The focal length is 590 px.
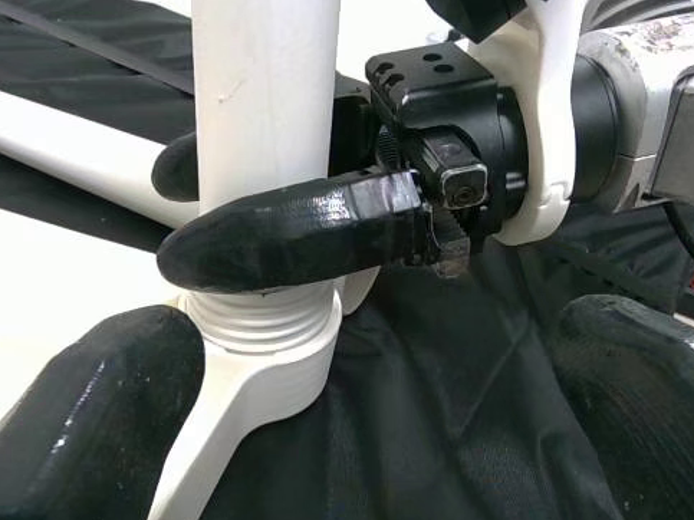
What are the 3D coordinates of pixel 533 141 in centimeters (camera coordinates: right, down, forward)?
(5.1, -3.2, 16.2)

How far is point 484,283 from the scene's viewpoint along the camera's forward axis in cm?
27.3

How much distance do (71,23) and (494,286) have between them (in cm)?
40.6

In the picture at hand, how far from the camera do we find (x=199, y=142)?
15.3 centimetres

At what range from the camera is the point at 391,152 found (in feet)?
0.543

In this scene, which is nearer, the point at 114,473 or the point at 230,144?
the point at 114,473

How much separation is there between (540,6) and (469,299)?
14.6cm

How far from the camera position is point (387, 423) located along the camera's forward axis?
203 mm

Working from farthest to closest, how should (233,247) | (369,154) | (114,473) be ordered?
(369,154)
(233,247)
(114,473)

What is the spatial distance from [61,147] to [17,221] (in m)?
0.044

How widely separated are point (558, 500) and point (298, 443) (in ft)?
0.284

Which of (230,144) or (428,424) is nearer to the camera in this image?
(230,144)

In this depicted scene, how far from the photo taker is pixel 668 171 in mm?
192

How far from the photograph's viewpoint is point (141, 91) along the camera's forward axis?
1.275 ft

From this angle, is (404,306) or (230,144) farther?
(404,306)

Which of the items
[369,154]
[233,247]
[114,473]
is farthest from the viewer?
[369,154]

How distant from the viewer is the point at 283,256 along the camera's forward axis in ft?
0.465

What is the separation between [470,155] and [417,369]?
0.101 metres

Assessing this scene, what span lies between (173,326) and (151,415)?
17 millimetres

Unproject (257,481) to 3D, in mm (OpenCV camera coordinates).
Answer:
(-27, 68, 176)

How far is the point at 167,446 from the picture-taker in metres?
0.083

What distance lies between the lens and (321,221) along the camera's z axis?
0.461 ft

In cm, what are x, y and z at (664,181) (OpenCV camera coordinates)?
(10.3, -2.5, 19.4)
